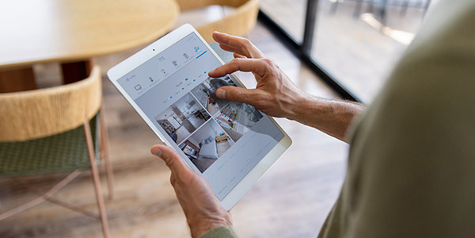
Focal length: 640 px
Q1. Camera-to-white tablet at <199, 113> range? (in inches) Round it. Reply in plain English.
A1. Looks like 33 inches.

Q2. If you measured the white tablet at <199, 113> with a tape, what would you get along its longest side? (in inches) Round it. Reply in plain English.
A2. My estimate is 9 inches.

